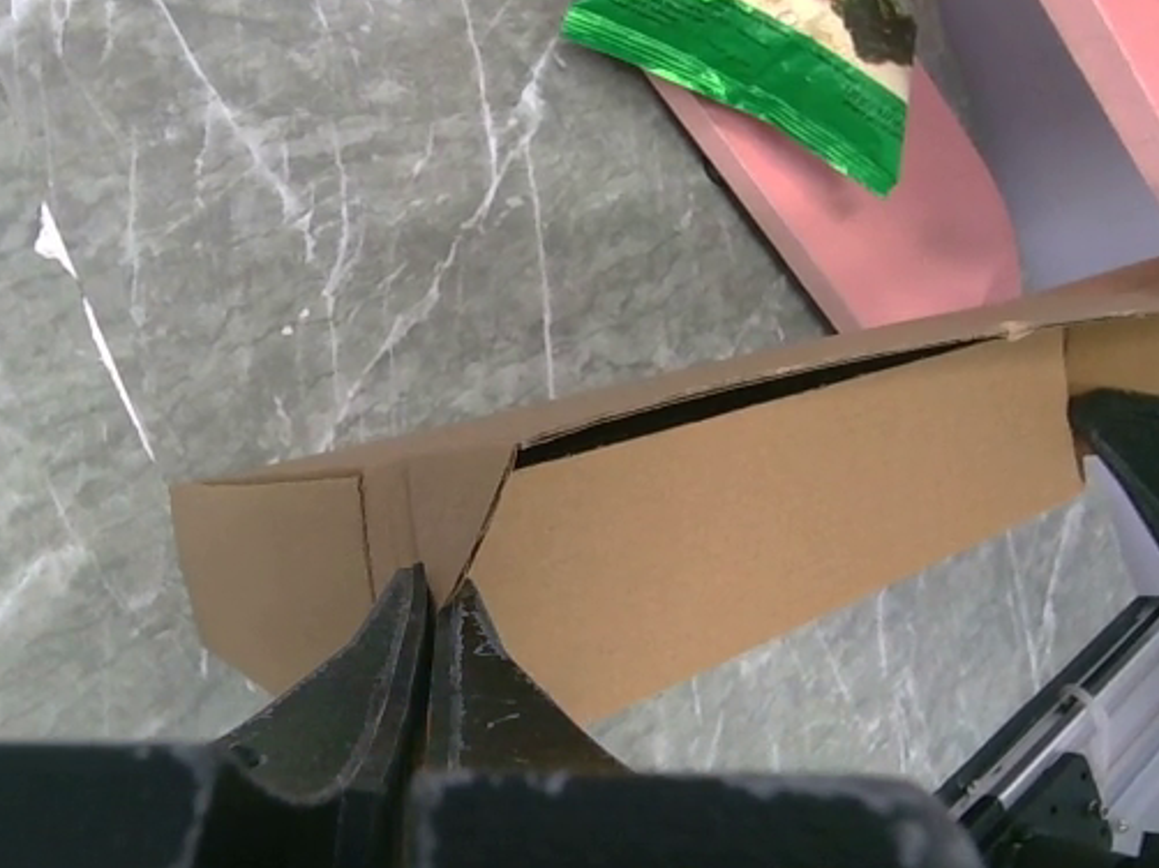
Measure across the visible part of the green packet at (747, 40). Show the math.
Real size ≈ 16.3 cm
Edges: (567, 19), (911, 59)
Apparent size = √((911 - 567)² + (59 - 19)²) = 346 px
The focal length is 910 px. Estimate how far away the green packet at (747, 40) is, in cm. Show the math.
Distance = focal length · real size / apparent size = 910 · 16.3 / 346 = 42.9 cm
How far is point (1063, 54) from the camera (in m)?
0.59
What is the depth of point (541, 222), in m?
0.43
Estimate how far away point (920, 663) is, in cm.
52.5
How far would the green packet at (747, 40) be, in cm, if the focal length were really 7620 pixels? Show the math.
Distance = focal length · real size / apparent size = 7620 · 16.3 / 346 = 359.0 cm
